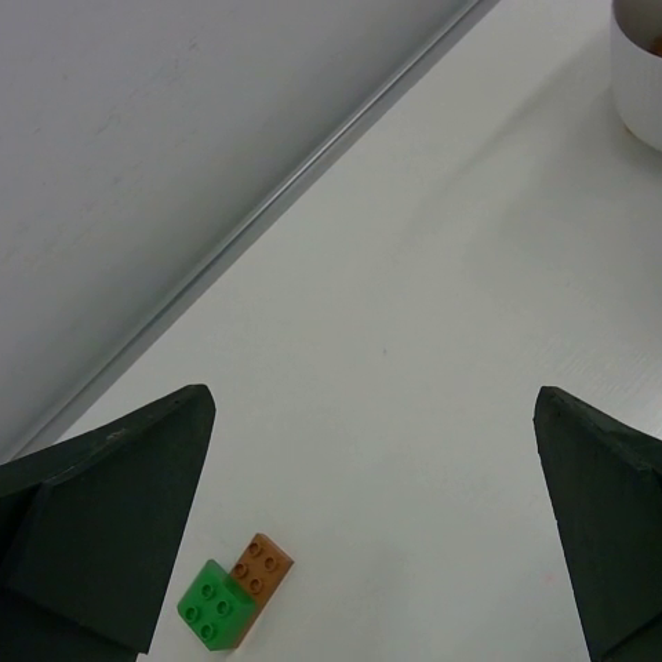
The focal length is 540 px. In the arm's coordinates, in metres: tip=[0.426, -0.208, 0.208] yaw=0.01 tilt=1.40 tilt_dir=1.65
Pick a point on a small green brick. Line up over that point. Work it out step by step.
Small green brick: pixel (217, 607)
Going straight down, the gripper lands at: (502, 523)
Gap right in the picture ≈ -0.172 m
Gap up in the picture ≈ -0.044 m
Picture right, in the arm's axes = (cos(yaw), sin(yaw)) = (cos(0.01), sin(0.01)) = (1.000, 0.010)
Picture up, in the arm's axes = (-sin(yaw), cos(yaw)) = (-0.010, 1.000)
Move = gap right × picture right + gap up × picture up = -0.172 × (1.000, 0.010) + (-0.044) × (-0.010, 1.000) = (-0.172, -0.046) m
Target = tip + move = (0.426, -0.208) + (-0.172, -0.046) = (0.254, -0.254) m
Distance to move = √((-0.172)² + (-0.046)²) = 0.178 m
Lined up before moving (within 0.02 m)? 0.178 ≥ 0.02, so no
